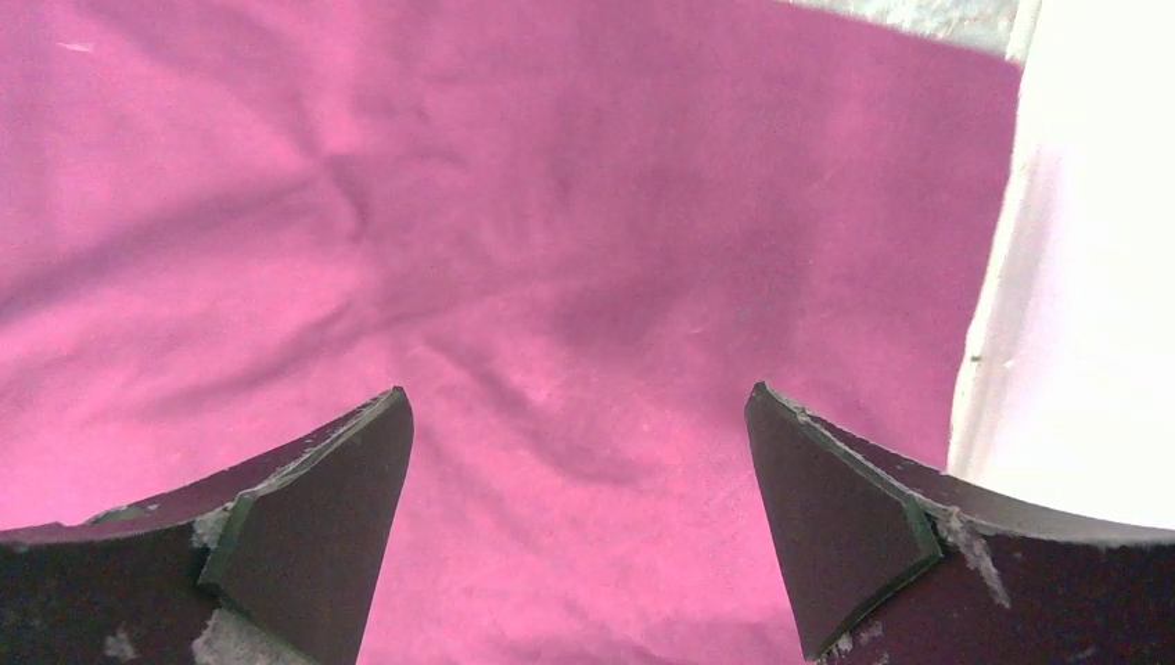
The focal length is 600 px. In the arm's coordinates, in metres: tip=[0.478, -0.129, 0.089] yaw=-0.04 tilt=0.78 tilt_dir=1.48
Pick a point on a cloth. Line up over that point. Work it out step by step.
Cloth: at (568, 214)
Spot straight below the gripper: (569, 356)
Offset right in the picture ≈ 0.000 m
Offset up in the picture ≈ 0.053 m
Picture right, in the arm's axes = (cos(yaw), sin(yaw)) = (cos(-0.04), sin(-0.04)) = (0.999, -0.040)
Picture up, in the arm's axes = (-sin(yaw), cos(yaw)) = (0.040, 0.999)
Move = offset right × picture right + offset up × picture up = 0.000 × (0.999, -0.040) + 0.053 × (0.040, 0.999) = (0.002, 0.053) m
Target = tip + move = (0.478, -0.129) + (0.002, 0.053) = (0.480, -0.076) m
Distance to move = √(0.002² + 0.053²) = 0.053 m
Lined up before the move (within 0.02 m)? 0.053 ≥ 0.02, so no
